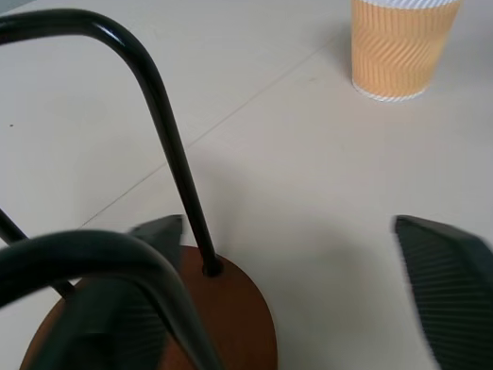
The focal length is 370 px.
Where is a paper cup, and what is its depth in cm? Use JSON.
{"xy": [404, 10], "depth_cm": 20.8}
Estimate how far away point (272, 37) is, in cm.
34.5
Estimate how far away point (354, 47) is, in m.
0.248
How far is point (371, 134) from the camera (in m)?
0.240
